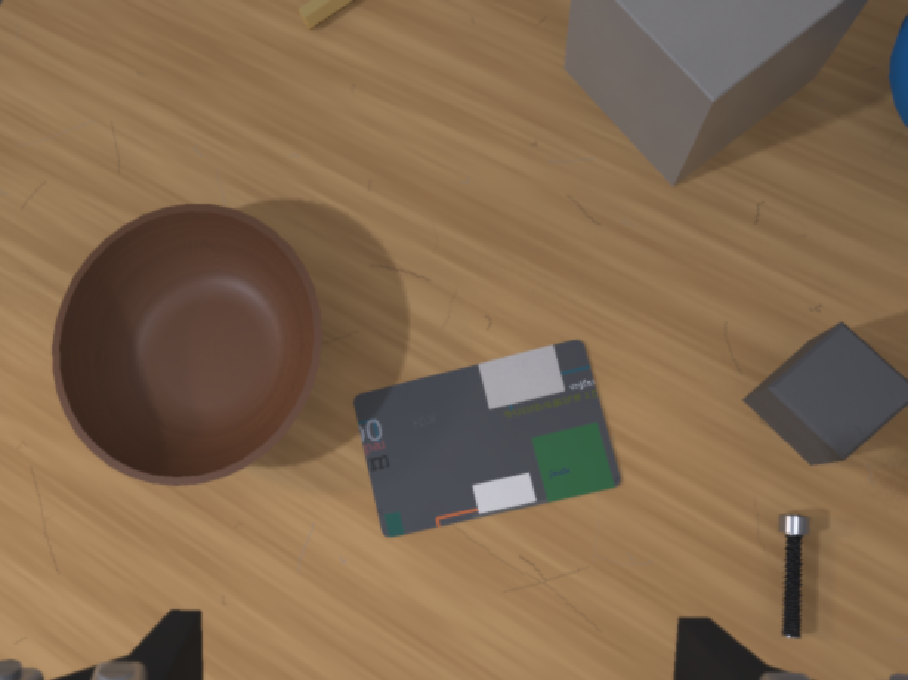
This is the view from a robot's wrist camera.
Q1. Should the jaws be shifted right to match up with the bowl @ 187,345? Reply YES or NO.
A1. NO

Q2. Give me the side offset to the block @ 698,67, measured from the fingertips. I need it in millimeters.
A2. 81 mm right

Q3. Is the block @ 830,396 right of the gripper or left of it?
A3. right

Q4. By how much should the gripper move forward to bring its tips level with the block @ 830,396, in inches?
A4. 4.3 in

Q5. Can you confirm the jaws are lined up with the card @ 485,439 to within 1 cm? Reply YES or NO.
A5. NO

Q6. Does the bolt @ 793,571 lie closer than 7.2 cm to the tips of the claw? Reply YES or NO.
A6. NO

